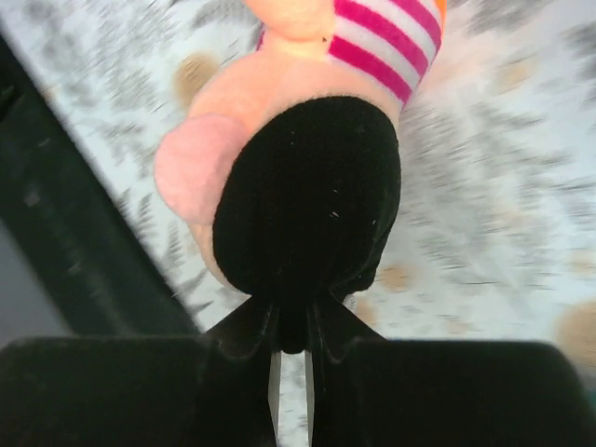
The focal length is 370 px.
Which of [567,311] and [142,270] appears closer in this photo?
[567,311]

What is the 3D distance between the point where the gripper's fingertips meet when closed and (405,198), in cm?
10.2

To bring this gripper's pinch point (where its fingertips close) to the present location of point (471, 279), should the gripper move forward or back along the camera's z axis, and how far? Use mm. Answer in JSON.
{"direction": "forward", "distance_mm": 66}

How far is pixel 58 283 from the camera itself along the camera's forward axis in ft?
1.108

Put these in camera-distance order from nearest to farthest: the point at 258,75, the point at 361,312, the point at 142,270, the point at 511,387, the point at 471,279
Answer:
the point at 511,387
the point at 258,75
the point at 471,279
the point at 361,312
the point at 142,270

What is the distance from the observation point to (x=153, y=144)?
0.270 metres

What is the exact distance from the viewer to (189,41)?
0.243 m

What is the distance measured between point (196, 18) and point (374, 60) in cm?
17.1

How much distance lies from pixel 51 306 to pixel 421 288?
339 mm

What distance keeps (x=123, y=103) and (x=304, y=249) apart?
23.4cm

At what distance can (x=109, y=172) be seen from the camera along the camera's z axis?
28.9 centimetres

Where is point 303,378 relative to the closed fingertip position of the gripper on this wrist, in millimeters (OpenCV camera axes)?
(5, 92, 120)

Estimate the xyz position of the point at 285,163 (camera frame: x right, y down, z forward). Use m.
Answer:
(-0.004, -0.018, 0.102)

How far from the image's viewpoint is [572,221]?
0.629ft

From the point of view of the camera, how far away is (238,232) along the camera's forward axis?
3.93 inches

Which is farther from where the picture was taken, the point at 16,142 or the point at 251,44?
the point at 16,142

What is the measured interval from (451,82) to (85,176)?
0.283 meters

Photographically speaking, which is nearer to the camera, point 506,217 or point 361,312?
point 506,217

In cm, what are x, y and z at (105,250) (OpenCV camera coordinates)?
(-16.4, 2.0, 31.0)

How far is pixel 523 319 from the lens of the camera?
21.0cm

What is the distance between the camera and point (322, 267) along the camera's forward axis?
0.351ft

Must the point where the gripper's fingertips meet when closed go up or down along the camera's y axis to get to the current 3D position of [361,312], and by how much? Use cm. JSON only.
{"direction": "down", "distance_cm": 3.7}

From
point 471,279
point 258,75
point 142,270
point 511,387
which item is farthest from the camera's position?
point 142,270

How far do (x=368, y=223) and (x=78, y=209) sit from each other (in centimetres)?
29.1

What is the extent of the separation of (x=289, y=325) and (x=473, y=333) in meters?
0.162

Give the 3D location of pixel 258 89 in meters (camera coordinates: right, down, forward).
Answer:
(-0.011, -0.040, 0.105)

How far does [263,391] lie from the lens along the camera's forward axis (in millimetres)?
81
